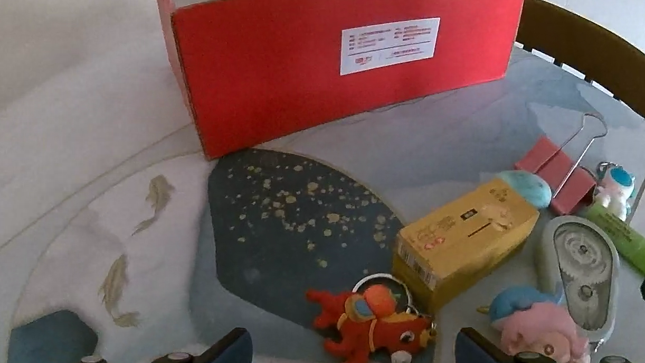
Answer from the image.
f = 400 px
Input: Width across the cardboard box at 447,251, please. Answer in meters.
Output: Close to 0.040 m.
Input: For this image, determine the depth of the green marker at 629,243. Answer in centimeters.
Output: I'd estimate 19.2 cm.
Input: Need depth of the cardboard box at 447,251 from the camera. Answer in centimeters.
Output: It's about 16.6 cm away.
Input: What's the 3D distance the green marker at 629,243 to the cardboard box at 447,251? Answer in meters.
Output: Around 0.125 m.
